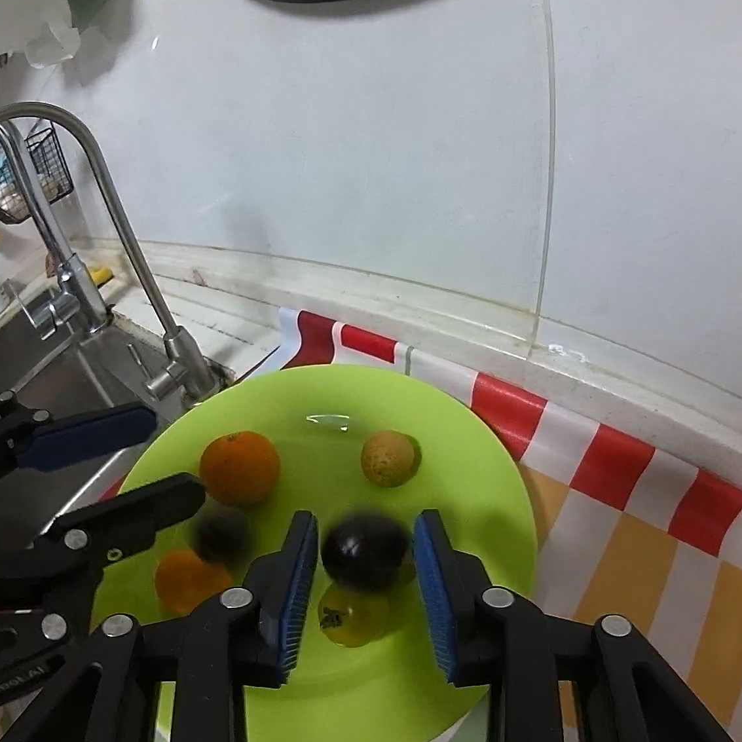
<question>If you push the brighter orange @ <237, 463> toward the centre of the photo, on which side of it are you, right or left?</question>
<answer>left</answer>
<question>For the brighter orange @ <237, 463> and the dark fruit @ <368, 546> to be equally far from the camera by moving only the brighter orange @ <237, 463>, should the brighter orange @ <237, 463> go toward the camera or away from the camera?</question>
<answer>toward the camera</answer>
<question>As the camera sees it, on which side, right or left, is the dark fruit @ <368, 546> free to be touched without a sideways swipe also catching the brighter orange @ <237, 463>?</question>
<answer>right</answer>
